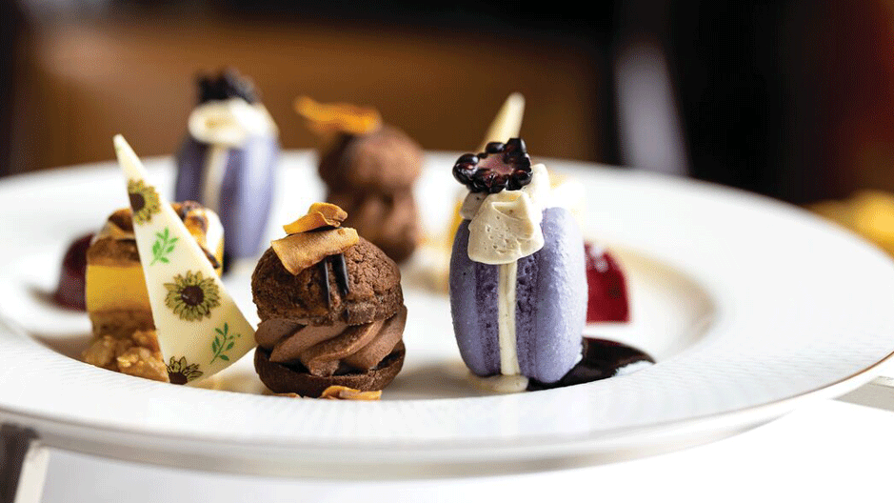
- The spot at pixel [244, 191] is it farther from camera than the macaron shell at [534, 303]? (yes/no)
- yes
- What is the depth value of the chocolate cookie sandwich at [327, 309] in mm?
- 477 mm
- Compare the piped cream swirl at [332, 344] with the spot at pixel [63, 312]: which one is closer to the camera?
- the piped cream swirl at [332, 344]
